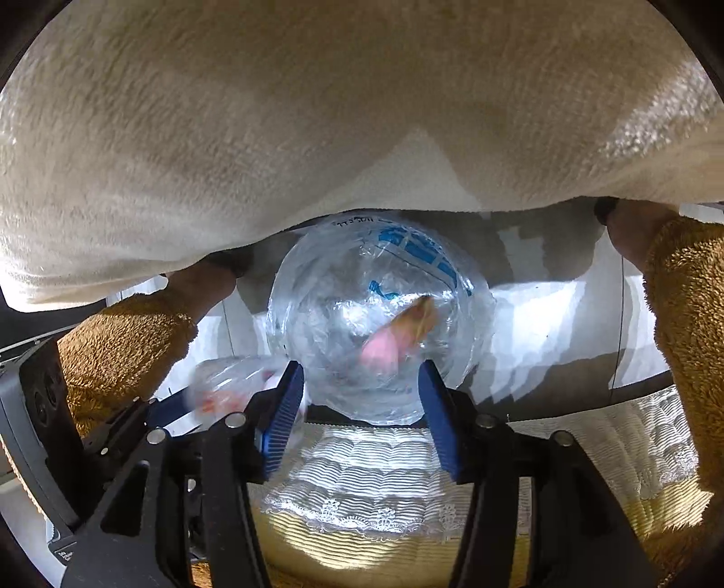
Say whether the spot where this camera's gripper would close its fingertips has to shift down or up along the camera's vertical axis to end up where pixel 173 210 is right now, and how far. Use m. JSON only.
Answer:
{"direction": "up", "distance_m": 0.063}

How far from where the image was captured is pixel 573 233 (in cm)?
31.9

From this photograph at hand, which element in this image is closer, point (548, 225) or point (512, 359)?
point (548, 225)

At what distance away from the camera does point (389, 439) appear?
343mm

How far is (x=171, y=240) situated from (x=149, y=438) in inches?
3.15

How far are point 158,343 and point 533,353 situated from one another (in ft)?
1.815

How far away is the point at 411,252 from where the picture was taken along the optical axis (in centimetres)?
39.9

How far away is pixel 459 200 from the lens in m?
0.089

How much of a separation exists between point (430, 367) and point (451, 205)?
2.68 inches

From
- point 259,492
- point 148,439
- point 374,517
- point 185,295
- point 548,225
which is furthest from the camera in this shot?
point 185,295

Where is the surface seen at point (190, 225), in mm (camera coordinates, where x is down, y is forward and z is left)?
(-27, 84, 60)

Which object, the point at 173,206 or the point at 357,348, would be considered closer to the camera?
the point at 173,206

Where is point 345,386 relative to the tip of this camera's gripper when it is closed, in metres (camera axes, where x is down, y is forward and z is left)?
(0.081, 0.239, 0.019)

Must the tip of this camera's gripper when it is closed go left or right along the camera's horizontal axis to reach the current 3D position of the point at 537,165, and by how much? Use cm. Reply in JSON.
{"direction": "right", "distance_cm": 4.3}

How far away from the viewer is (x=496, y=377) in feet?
1.317

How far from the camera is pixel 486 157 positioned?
0.054 meters

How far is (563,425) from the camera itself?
0.259 m

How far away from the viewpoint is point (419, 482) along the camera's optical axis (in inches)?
10.05

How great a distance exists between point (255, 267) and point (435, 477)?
482 millimetres

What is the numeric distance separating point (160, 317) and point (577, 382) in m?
0.662

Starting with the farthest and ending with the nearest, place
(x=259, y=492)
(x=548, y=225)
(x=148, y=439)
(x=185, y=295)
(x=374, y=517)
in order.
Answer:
(x=185, y=295)
(x=548, y=225)
(x=259, y=492)
(x=374, y=517)
(x=148, y=439)

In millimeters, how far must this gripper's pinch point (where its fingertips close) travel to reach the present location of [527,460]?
85

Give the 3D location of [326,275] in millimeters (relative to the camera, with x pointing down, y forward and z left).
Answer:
(-37, 405, 47)

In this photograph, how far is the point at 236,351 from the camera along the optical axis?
603 millimetres

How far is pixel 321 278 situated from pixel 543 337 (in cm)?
35.7

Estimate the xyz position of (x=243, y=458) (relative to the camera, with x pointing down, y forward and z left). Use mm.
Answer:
(45, 65, 33)

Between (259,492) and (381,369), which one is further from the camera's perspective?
(381,369)
